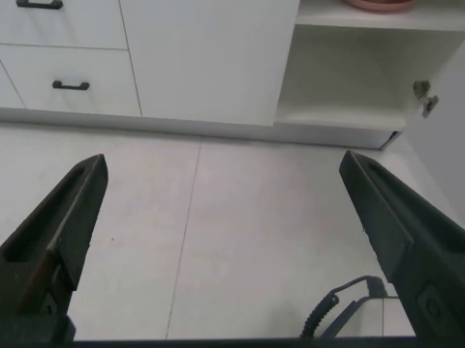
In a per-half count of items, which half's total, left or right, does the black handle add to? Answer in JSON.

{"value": "left"}

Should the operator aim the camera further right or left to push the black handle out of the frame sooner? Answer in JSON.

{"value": "right"}

